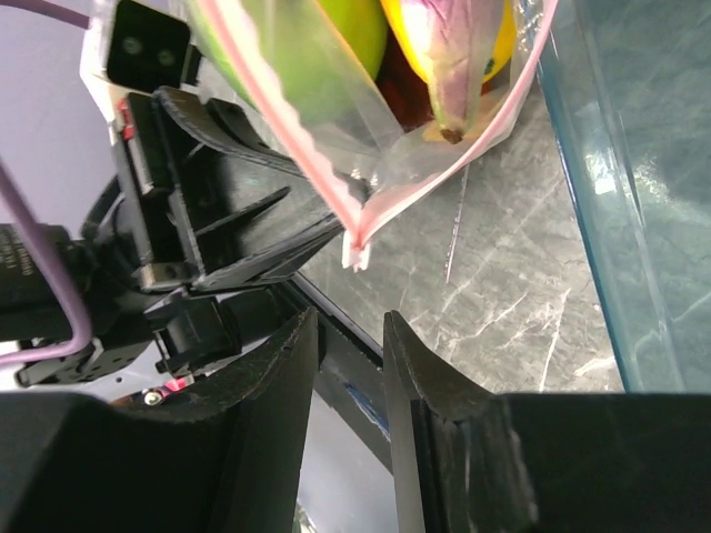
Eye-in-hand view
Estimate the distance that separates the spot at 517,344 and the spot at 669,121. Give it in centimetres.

14.3 cm

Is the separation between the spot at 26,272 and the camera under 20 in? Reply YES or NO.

YES

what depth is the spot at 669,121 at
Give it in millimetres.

165 mm

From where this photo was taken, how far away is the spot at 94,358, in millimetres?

281 mm

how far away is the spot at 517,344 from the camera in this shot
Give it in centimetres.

26.1 cm

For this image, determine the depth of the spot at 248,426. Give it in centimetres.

7.0 cm

